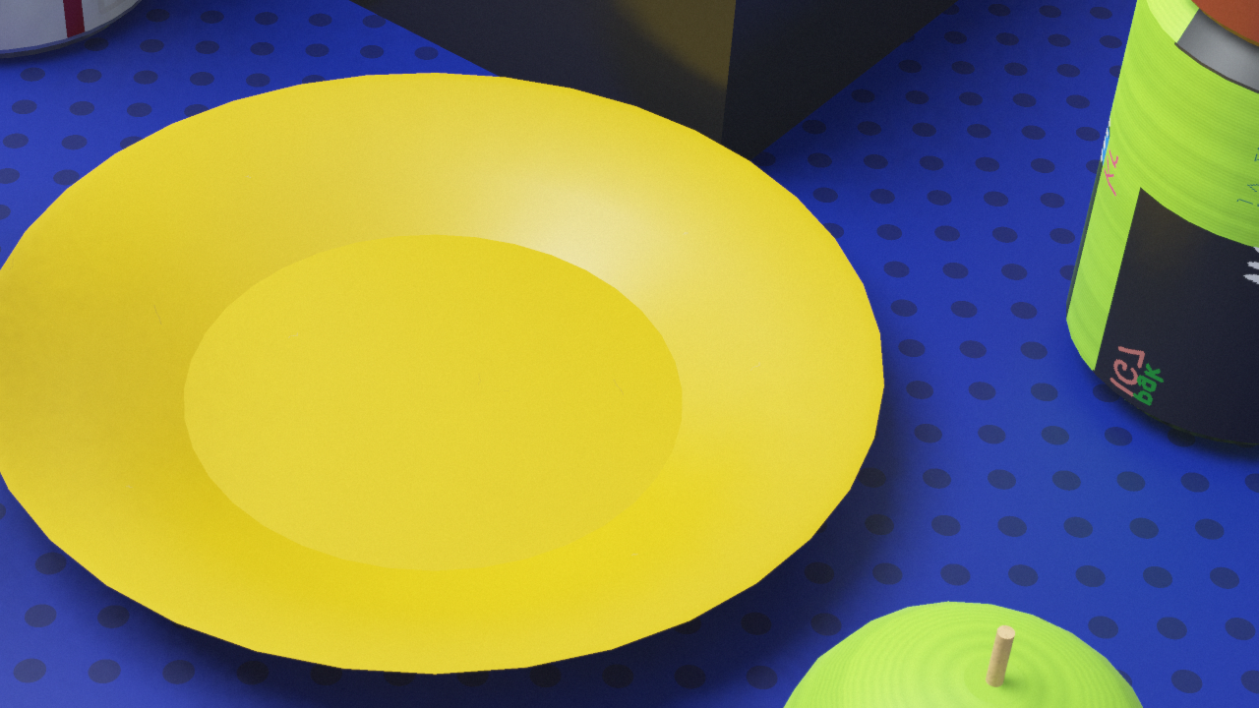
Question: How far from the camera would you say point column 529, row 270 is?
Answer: 481 mm.

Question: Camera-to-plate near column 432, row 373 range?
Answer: 456 mm.

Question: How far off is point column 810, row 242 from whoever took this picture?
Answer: 471 mm.

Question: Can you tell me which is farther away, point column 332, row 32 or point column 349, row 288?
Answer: Point column 332, row 32.

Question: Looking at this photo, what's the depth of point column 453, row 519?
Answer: 427 mm.

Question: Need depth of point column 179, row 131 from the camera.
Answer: 485 mm.

